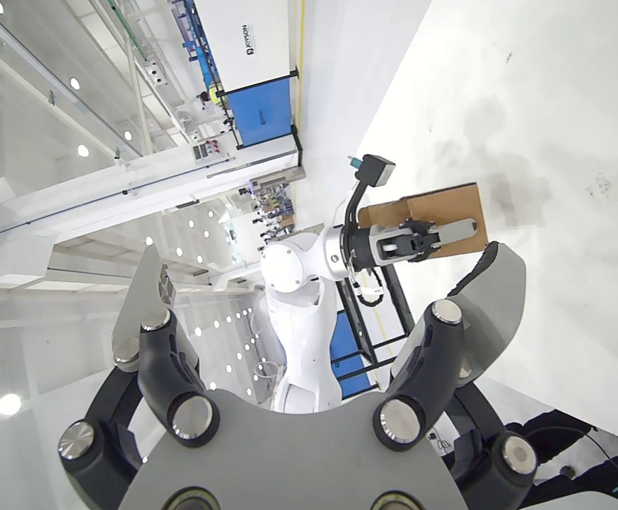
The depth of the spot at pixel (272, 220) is 5.9 meters.
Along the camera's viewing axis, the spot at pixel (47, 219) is 3.7 meters out.
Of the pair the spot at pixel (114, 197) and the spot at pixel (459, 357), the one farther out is the spot at pixel (114, 197).
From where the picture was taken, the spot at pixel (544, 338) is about 0.4 meters away.
